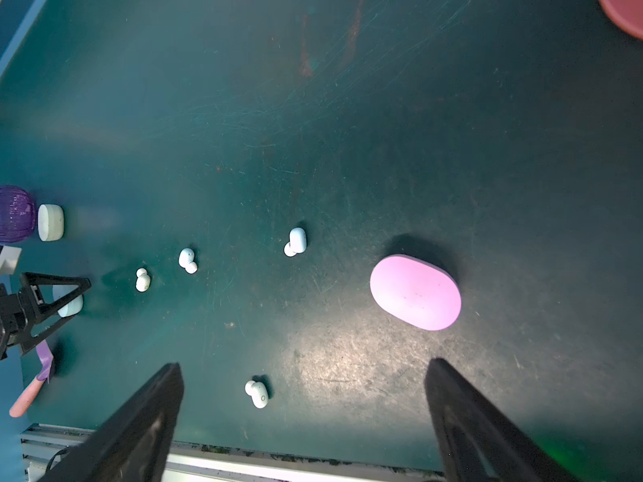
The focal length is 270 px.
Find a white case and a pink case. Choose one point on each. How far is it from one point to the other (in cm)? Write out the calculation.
White case: pixel (51, 222), depth ≈ 45.9 cm
Pink case: pixel (414, 292), depth ≈ 18.2 cm
Gap in the image plane ≈ 49.7 cm
Depth gap = 45.9 - 18.2 = 27.7 cm
Distance = √(gap in the image plane² + depth gap²) = √(49.7² + 27.7²) = 56.9 cm
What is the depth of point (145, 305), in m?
0.37
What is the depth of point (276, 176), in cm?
26.5
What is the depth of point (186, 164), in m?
0.33
